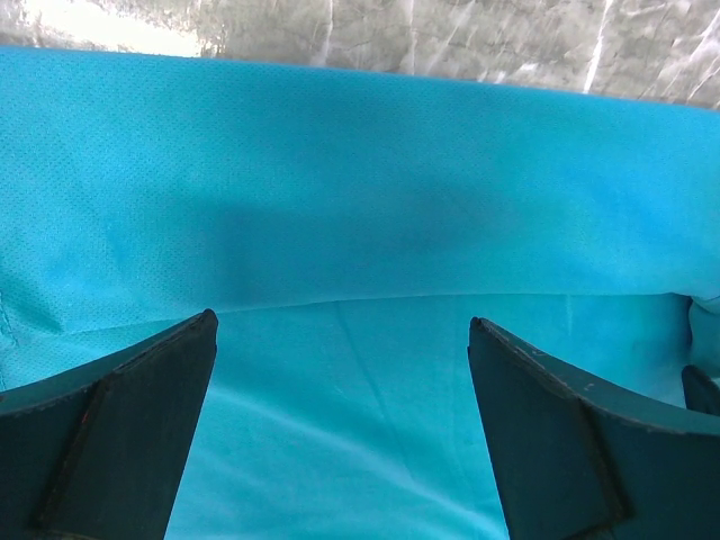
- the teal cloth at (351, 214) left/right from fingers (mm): 2 right
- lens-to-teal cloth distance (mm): 191
